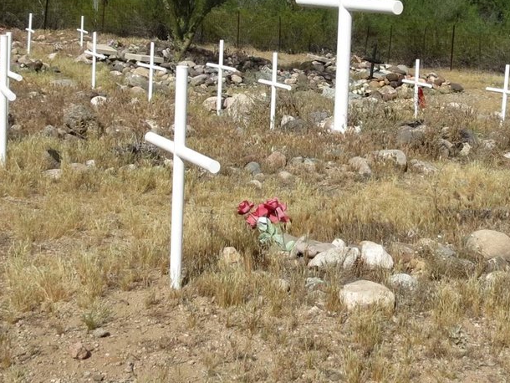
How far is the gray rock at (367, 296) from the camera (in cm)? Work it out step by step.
Edges: (338, 296), (395, 295)
Actual size ~ 33.6 cm
Size in the image = sqrt((395 - 338)**2 + (296 - 295)**2) = 57 px
Focal length ~ 820 px
Distance = focal length * actual size / size in the image = 820 * 33.6 / 57 = 483.4 cm
